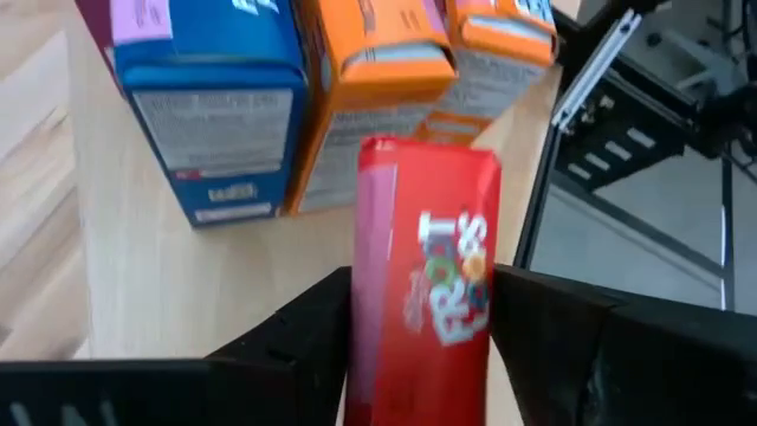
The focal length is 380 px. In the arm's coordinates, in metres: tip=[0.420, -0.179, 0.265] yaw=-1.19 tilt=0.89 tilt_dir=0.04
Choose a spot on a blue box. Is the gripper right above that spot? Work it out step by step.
Blue box: at (211, 113)
Where the gripper would land: (417, 283)
Gap right in the picture ≈ -0.062 m
Gap up in the picture ≈ 0.037 m
Picture right, in the arm's axes = (cos(yaw), sin(yaw)) = (cos(-1.19), sin(-1.19)) = (0.372, -0.928)
Picture up, in the arm's axes = (-sin(yaw), cos(yaw)) = (0.928, 0.372)
Move = gap right * picture right + gap up * picture up = -0.062 * (0.372, -0.928) + 0.037 * (0.928, 0.372) = (0.011, 0.071) m
Target = tip + move = (0.420, -0.179) + (0.011, 0.071) = (0.431, -0.108) m
Distance to move = sqrt(0.011^2 + 0.071^2) = 0.072 m
Lined up (within 0.02 m)? 0.072 >= 0.02, so no
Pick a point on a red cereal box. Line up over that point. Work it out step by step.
Red cereal box: at (428, 275)
Where the gripper would land: (417, 283)
Gap right in the picture ≈ -0.010 m, ignoring height (the point only appears right of the landing spot because of the viewpoint)
Gap up in the picture ≈ -0.006 m, ignoring height (the point only appears above the landing spot because of the viewpoint)
Picture right, in the arm's axes = (cos(yaw), sin(yaw)) = (cos(-1.19), sin(-1.19)) = (0.372, -0.928)
Picture up, in the arm's axes = (-sin(yaw), cos(yaw)) = (0.928, 0.372)
Move = gap right * picture right + gap up * picture up = -0.010 * (0.372, -0.928) + (-0.006) * (0.928, 0.372) = (-0.009, 0.007) m
Target = tip + move = (0.420, -0.179) + (-0.009, 0.007) = (0.411, -0.172) m
Distance to move = sqrt((-0.009)^2 + 0.007^2) = 0.011 m
Lined up to begin with (within 0.02 m)? 0.011 < 0.02, so yes
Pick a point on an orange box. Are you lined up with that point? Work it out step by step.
Orange box: at (376, 70)
Where the gripper would land: (417, 283)
Gap right in the picture ≈ -0.023 m
Gap up in the picture ≈ 0.049 m
Picture right, in the arm's axes = (cos(yaw), sin(yaw)) = (cos(-1.19), sin(-1.19)) = (0.372, -0.928)
Picture up, in the arm's axes = (-sin(yaw), cos(yaw)) = (0.928, 0.372)
Move = gap right * picture right + gap up * picture up = -0.023 * (0.372, -0.928) + 0.049 * (0.928, 0.372) = (0.037, 0.040) m
Target = tip + move = (0.420, -0.179) + (0.037, 0.040) = (0.457, -0.139) m
Distance to move = sqrt(0.037^2 + 0.040^2) = 0.054 m
Lined up (within 0.02 m)? 0.054 >= 0.02, so no
